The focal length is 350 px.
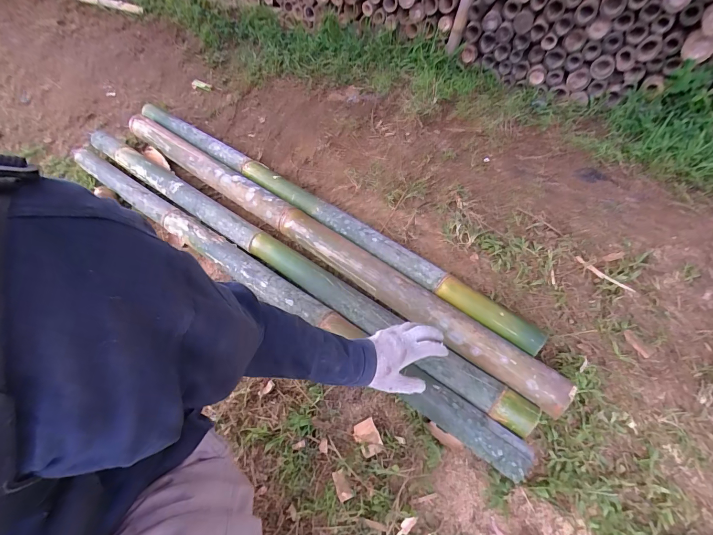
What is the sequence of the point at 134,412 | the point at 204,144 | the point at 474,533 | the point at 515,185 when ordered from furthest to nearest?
the point at 204,144 → the point at 515,185 → the point at 474,533 → the point at 134,412

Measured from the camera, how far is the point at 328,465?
0.636 m

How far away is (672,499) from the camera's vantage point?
1.873 feet

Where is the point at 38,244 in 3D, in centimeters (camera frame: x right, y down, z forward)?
(-13.3, -1.0, 14.5)

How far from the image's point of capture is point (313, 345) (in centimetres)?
50.5

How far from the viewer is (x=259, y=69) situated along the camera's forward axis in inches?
56.68

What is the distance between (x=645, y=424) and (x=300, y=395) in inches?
25.57

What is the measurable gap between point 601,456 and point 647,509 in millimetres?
88

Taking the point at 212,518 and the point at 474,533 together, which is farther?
the point at 474,533

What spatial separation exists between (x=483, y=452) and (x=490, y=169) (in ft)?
2.569

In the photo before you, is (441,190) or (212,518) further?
(441,190)

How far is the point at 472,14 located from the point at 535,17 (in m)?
0.256

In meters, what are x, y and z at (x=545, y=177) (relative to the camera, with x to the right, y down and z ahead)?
(0.549, -0.262, 1.011)

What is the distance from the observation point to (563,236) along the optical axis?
0.897 m

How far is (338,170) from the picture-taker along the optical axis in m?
1.131

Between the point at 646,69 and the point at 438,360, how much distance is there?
3.975 feet

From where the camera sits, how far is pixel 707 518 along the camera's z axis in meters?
0.555

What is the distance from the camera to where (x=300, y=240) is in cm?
88.3

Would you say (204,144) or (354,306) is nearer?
(354,306)

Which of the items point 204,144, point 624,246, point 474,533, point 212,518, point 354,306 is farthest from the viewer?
point 204,144

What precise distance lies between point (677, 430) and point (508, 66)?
48.44 inches

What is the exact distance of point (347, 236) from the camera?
2.858 ft

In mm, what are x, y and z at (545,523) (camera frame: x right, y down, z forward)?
(318, 431, 584)
